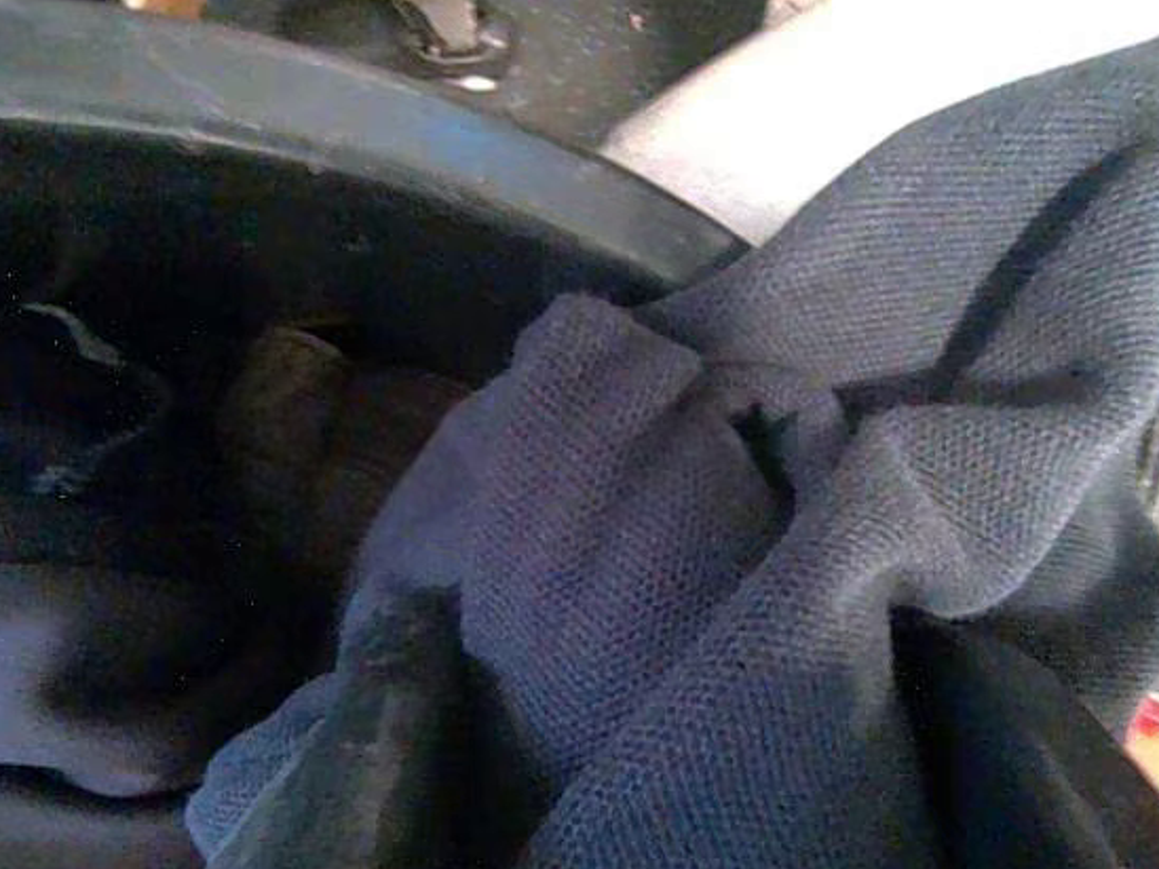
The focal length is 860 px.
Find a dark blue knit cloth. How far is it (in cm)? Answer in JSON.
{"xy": [682, 515], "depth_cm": 7.8}
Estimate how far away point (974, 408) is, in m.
0.085
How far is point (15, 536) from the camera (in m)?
0.099
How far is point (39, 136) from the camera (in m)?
0.080
